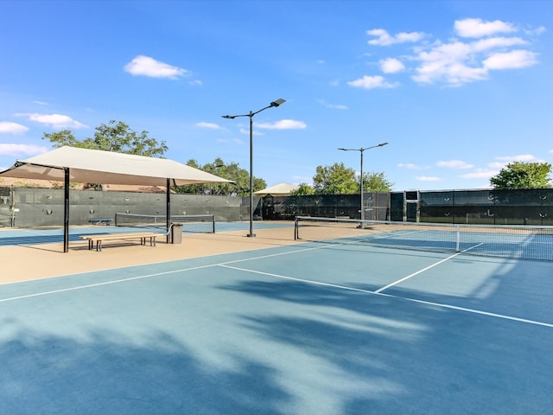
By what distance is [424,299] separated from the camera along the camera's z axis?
5.70 metres

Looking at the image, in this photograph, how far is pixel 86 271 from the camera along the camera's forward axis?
8.01 m

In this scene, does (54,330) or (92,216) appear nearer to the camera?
(54,330)

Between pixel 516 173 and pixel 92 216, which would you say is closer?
pixel 92 216

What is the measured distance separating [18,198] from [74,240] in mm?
10154

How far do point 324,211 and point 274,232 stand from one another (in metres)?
10.4

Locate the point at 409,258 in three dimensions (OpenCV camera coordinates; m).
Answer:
(3.92, 1.49, 10.30)

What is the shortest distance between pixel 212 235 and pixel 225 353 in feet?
46.3

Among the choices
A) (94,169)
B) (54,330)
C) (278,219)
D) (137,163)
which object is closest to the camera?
(54,330)

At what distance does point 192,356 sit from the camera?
139 inches

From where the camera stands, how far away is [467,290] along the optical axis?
6.32 meters

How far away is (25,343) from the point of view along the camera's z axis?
385 cm

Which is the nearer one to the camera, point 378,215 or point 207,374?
point 207,374

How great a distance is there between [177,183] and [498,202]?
20.2m

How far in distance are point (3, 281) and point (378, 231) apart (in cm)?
1837

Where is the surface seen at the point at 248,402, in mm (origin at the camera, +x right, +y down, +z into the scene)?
(-219, 1520, 2723)

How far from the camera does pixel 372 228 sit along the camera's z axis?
23234 mm

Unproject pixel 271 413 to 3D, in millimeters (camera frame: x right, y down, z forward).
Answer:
(-35, 1525, 2584)

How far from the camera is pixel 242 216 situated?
105ft

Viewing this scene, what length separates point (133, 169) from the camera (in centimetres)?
1214

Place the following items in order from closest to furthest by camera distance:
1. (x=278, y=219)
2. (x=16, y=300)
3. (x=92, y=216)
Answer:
(x=16, y=300) → (x=92, y=216) → (x=278, y=219)

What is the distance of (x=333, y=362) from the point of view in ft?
11.2

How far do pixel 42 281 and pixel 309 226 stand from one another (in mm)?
19850
